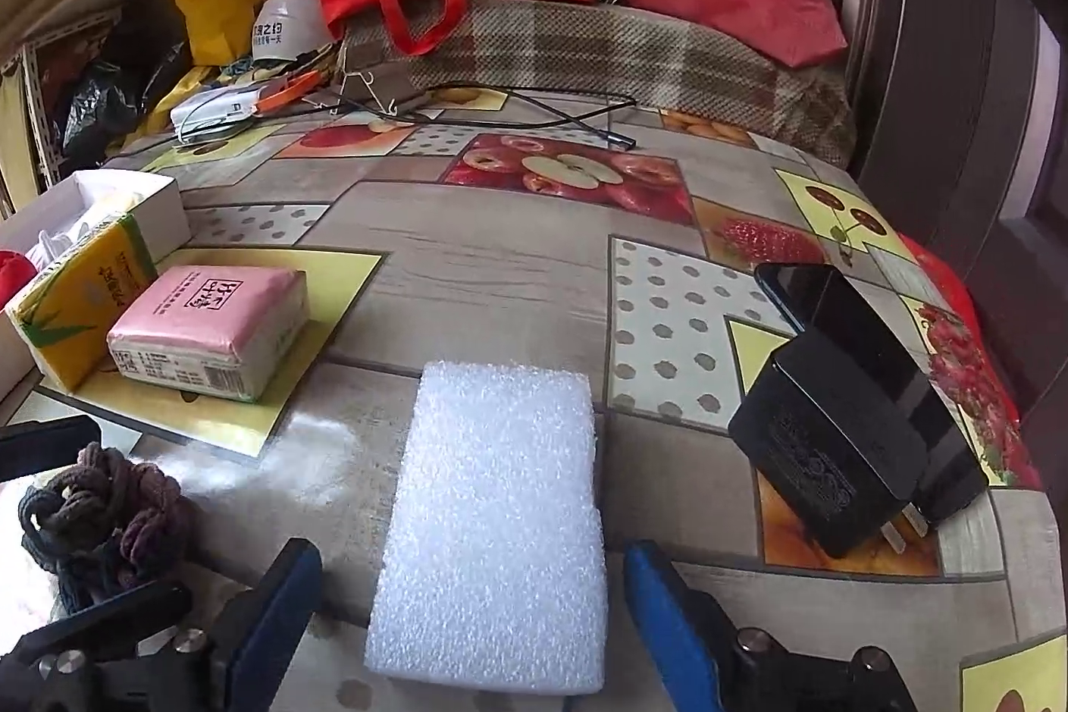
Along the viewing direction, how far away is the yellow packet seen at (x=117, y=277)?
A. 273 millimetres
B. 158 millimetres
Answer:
B.
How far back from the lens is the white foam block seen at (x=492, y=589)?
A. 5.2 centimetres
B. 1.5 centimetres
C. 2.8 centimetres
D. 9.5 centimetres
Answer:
D.
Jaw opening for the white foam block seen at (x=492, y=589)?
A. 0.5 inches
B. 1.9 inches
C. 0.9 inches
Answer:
B.
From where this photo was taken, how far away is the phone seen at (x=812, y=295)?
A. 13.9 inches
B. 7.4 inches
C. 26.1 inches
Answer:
B.
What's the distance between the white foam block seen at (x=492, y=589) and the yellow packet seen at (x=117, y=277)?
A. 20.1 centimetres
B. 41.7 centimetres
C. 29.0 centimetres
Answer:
A.
